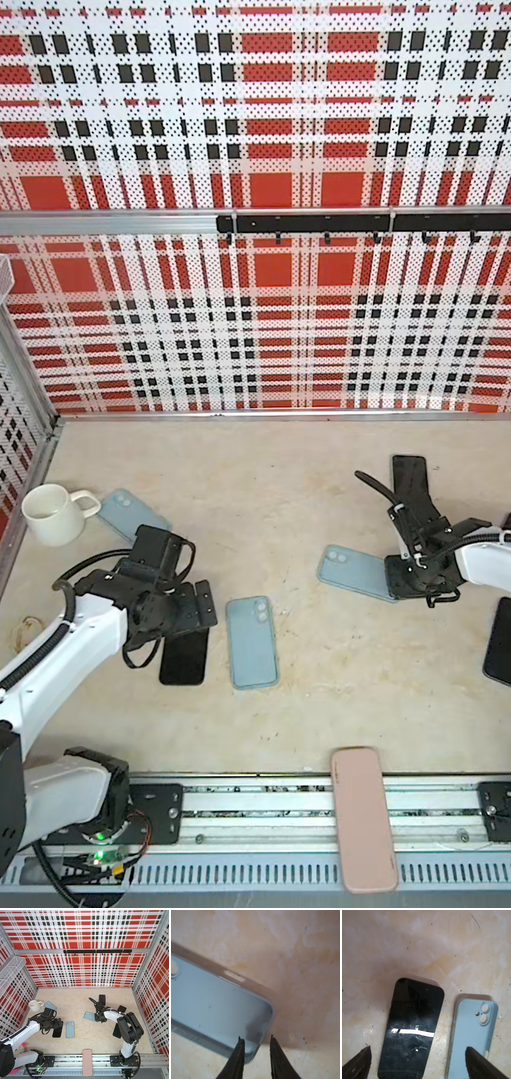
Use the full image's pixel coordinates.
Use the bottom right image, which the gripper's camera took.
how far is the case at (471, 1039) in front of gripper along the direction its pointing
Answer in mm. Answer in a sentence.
Depth-wise, along the approach, the case at (471, 1039) lies in front of the fingers by 62 mm.
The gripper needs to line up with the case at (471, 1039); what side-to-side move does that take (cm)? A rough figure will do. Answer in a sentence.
Compared with the fingertips, the case at (471, 1039) sits off to the side by 10 cm right.
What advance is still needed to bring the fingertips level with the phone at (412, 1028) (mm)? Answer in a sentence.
The approach depth from the fingertips to the phone at (412, 1028) is about 50 mm.
